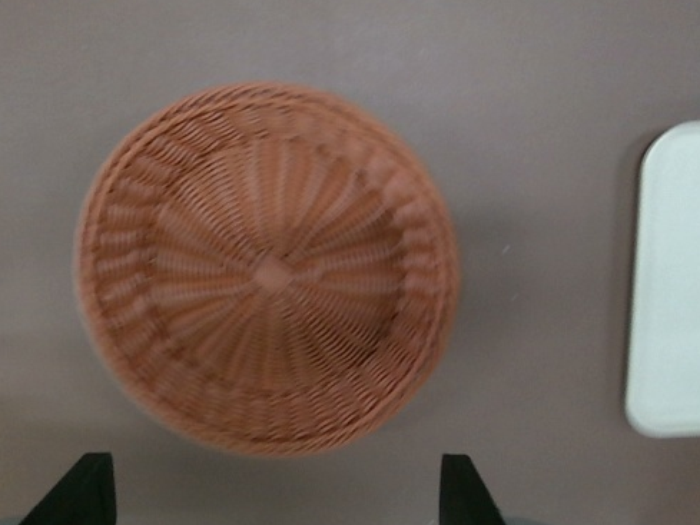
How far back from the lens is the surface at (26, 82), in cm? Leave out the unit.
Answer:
44.4
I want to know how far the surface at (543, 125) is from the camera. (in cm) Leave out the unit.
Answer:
45.2
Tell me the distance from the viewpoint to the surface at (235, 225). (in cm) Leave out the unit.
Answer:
45.6
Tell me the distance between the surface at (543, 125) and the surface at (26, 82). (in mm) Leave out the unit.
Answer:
419
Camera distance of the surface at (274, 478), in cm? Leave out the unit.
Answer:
52.2
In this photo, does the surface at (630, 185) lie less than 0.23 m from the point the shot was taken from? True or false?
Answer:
false
